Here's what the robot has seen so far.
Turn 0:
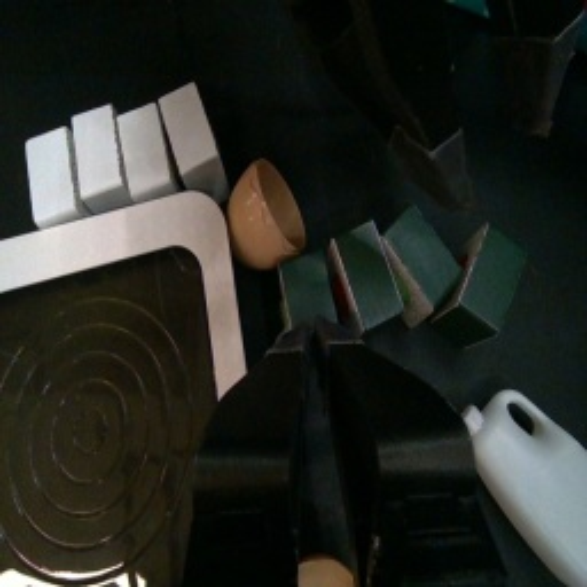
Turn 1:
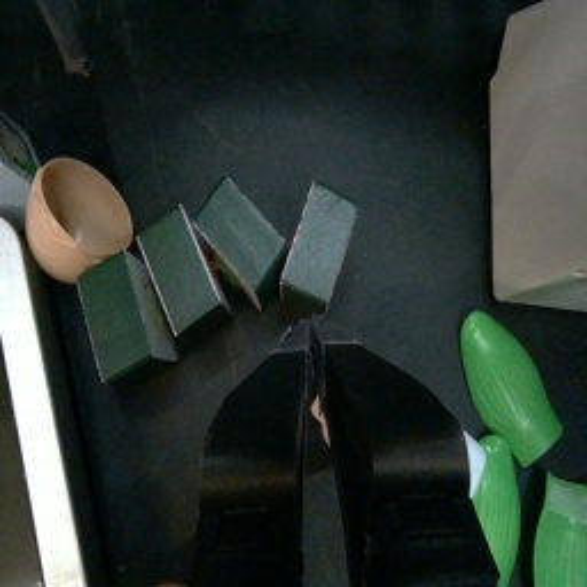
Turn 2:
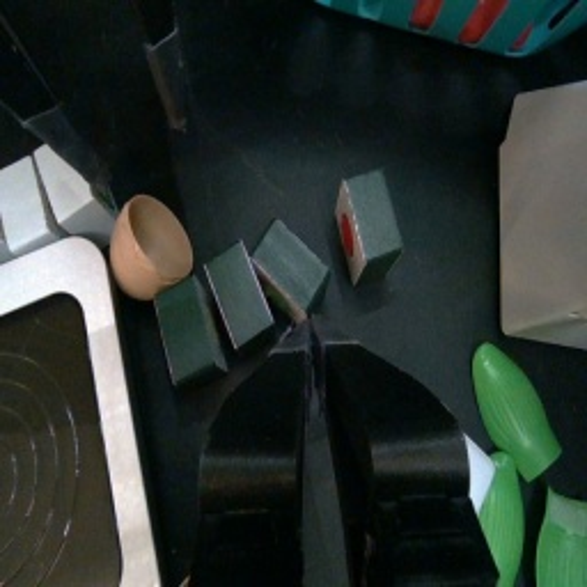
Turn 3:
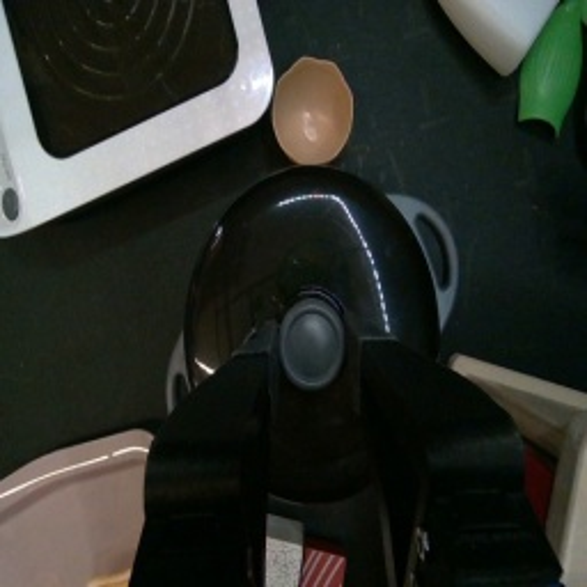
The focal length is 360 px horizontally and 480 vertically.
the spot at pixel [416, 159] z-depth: 8.6 inches
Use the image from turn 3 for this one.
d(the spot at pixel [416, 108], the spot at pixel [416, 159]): 0.9 inches
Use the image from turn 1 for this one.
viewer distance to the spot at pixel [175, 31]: 8.1 inches
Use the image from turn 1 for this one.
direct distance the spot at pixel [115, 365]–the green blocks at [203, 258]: 1.8 inches
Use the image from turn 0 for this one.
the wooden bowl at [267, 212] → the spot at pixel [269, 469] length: 4.3 inches
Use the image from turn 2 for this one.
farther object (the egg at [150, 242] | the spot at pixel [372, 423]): The egg at [150, 242]
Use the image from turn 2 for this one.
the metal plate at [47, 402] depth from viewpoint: 6.7 inches
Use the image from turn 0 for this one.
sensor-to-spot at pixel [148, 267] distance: 6.8 inches
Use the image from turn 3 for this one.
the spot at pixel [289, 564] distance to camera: 8.7 inches
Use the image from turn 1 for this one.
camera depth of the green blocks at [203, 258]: 5.8 inches
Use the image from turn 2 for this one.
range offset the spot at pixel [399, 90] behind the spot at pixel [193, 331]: 2.7 inches
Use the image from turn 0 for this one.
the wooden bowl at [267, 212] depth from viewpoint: 6.5 inches
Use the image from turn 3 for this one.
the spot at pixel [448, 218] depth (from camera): 8.6 inches
